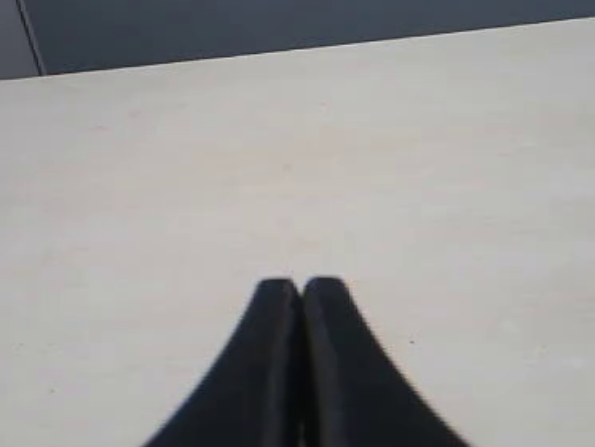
> Find the depth of the spot at (283, 171). Reply in plain English.
Estimated at 513 mm.
> Which is further into the scene, the spot at (107, 185) or the spot at (589, 280)? Reply in plain English.
It's the spot at (107, 185).
> How far from the camera would you say the spot at (286, 85) is? Reply in plain English.
Maybe 620 mm.
> Please give distance of the spot at (512, 112) from the spot at (541, 329). Reply in plain English.
It comes to 214 mm.
> I'm wondering how far the spot at (107, 185) is from the spot at (589, 280). Reply in plain English.
302 mm
> Of the spot at (40, 312) and the spot at (512, 112), is the latter farther from the camera?
yes
> Find the distance between the spot at (541, 329) and the camera. Reply in plain English.
About 377 mm.
